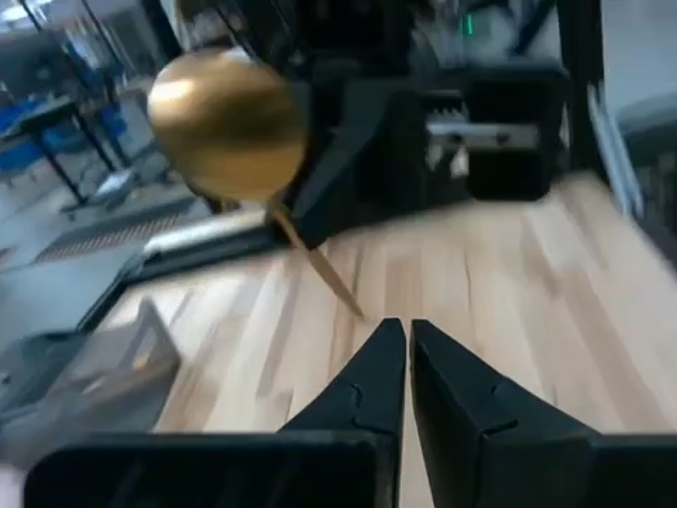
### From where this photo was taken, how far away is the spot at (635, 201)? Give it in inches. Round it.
19

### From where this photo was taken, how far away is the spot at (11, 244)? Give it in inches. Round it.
175

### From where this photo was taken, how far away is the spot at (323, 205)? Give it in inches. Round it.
7

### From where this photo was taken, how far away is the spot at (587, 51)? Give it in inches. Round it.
20

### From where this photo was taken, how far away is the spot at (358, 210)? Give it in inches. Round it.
8

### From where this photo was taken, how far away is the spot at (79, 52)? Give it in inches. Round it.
183

